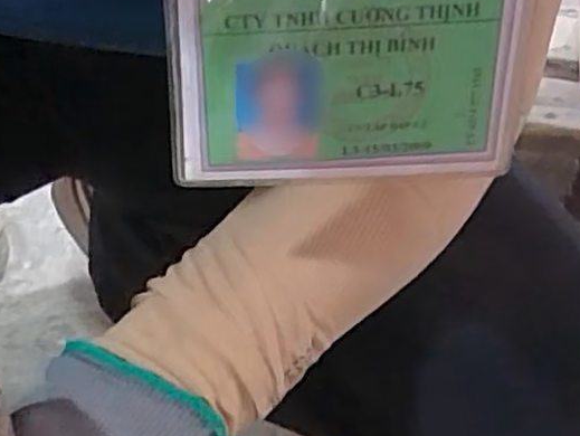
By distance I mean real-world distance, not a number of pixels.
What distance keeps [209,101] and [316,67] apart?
0.032 metres

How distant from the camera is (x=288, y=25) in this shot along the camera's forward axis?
0.202 m

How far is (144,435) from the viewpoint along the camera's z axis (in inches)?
8.98

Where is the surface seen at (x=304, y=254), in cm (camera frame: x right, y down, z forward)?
(0.5, 1.3, 26.9)

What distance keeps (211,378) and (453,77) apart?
0.119m

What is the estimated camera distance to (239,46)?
20.4 cm

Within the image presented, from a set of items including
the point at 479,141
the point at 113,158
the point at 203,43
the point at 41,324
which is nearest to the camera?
the point at 203,43

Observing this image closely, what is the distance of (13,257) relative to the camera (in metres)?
0.724

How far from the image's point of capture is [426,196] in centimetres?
29.4

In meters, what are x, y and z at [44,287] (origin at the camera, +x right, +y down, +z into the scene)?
(-0.231, 0.065, 0.691)

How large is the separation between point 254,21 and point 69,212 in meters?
0.462

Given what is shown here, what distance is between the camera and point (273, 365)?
25.6cm

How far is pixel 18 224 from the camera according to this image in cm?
76.6

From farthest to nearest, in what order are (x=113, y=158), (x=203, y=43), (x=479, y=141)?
(x=113, y=158) → (x=479, y=141) → (x=203, y=43)

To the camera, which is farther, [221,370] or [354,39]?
[221,370]

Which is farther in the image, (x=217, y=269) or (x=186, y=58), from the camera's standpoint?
(x=217, y=269)

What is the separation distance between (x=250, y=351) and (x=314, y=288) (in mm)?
34

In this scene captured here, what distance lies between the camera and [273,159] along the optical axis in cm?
22.0

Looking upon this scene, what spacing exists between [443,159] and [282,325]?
3.10 inches

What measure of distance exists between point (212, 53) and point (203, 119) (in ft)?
0.063

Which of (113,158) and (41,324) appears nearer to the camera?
(113,158)

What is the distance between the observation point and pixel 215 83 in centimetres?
20.8

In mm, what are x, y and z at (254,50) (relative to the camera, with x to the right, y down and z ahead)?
(-10, -46, 204)
